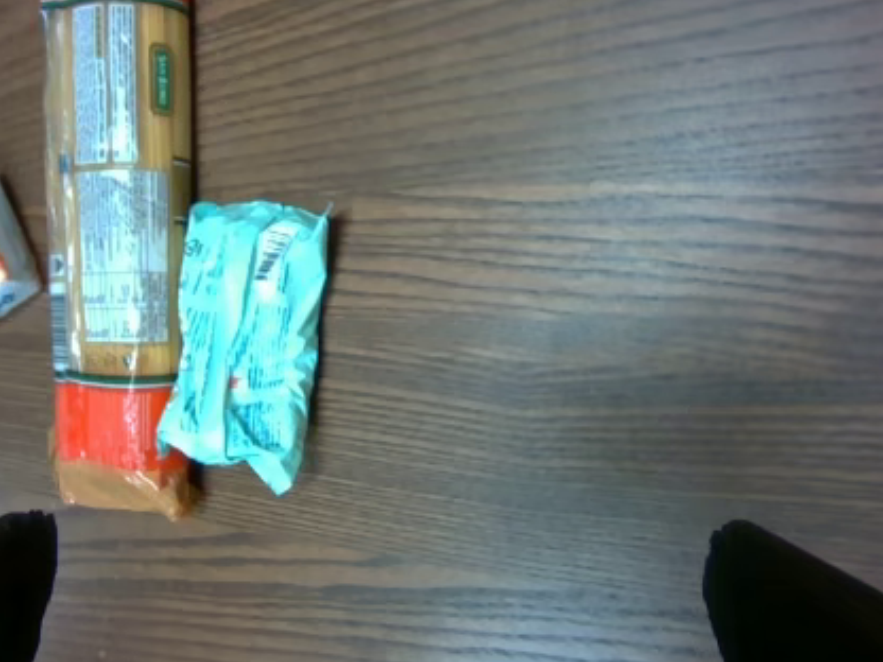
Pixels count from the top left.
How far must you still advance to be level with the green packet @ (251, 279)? 20.9 centimetres along the approach axis.
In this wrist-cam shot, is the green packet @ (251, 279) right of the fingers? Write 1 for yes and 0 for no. 0
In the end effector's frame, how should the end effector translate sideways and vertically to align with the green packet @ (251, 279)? Shift 5.8 centimetres left and 4.7 centimetres down.
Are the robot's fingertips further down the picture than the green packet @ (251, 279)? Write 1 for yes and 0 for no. 1.
